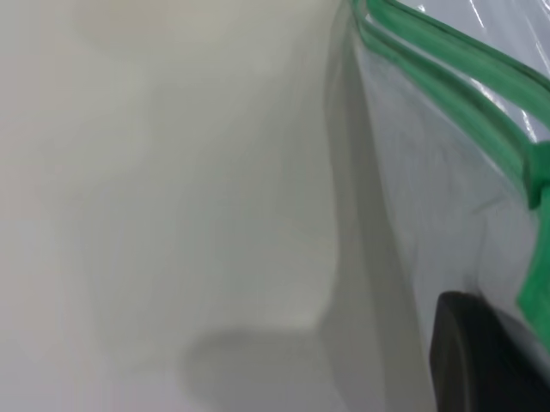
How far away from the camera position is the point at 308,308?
0.764ft

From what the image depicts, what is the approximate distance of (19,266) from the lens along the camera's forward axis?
0.234m

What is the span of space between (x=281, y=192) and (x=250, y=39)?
0.082m

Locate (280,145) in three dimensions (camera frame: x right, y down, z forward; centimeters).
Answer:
(0.0, -3.2, 25.0)

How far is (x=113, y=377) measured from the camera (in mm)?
224

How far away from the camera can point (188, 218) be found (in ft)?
0.787

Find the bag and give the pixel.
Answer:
(430,197)

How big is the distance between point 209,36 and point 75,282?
5.29 inches

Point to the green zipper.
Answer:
[447, 51]

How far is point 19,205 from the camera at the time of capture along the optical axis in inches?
9.47

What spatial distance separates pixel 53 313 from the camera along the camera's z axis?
23.0cm

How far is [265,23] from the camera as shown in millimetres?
267

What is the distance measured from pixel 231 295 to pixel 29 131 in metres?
0.123

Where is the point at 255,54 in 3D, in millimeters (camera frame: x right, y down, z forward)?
(-13, -79, 262)

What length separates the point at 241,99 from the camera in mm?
255

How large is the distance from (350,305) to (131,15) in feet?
0.585
